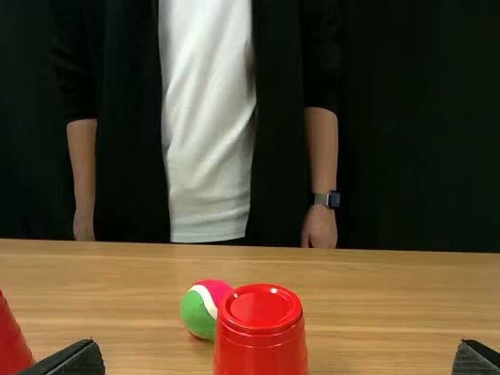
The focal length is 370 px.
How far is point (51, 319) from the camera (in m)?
0.442
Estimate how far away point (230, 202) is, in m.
0.675
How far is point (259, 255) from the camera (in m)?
0.623
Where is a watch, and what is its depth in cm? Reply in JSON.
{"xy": [329, 199], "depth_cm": 68.9}
